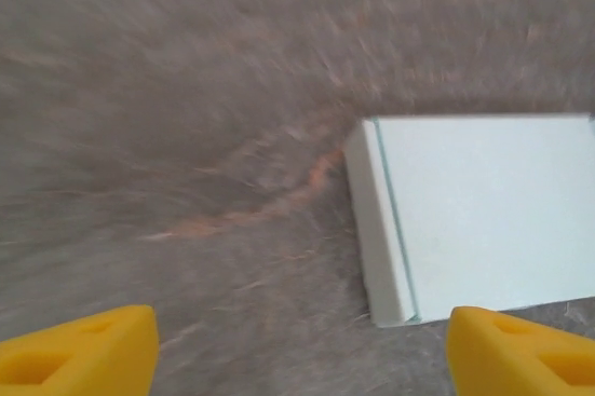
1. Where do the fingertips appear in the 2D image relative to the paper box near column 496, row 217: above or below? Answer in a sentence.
In the 2D image, the fingertips are below the paper box near column 496, row 217.
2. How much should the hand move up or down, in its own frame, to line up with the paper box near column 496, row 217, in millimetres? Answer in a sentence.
The gripper should go 44 millimetres down.
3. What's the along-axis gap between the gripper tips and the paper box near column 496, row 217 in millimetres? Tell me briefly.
Around 116 millimetres to go.
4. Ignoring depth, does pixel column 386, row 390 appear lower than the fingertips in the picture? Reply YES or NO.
YES.
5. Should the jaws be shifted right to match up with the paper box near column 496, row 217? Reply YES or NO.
YES.
